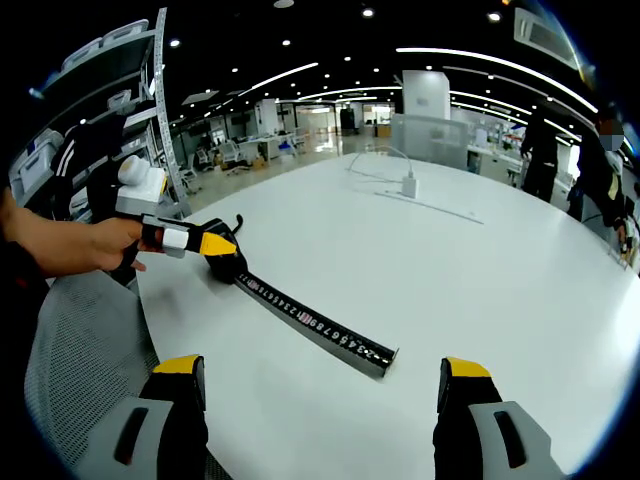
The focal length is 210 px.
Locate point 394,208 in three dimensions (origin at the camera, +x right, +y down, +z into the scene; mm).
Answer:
(160, -102, 449)

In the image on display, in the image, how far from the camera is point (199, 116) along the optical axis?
4.085 meters

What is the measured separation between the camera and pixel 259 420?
141mm

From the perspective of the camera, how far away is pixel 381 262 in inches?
12.04

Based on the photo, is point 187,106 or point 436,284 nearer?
point 436,284

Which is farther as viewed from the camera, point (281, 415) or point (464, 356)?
point (464, 356)

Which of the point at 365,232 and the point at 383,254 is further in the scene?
the point at 365,232

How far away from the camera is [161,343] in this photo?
0.206m

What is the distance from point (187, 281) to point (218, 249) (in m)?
0.116

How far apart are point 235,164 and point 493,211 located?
4877 millimetres

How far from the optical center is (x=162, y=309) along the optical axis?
0.847 feet

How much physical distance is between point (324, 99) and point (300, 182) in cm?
559.8

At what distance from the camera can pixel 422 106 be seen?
9.449ft

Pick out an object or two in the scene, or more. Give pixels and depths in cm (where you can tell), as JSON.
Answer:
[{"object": "blade", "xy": [309, 319], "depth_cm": 22.8}, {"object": "grey mesh chair", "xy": [79, 339]}]

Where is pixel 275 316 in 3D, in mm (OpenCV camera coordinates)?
(-57, 75, 244)

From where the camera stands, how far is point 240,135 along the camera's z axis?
15.908 feet

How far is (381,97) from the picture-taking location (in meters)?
4.341

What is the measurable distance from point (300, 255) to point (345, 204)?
207 mm
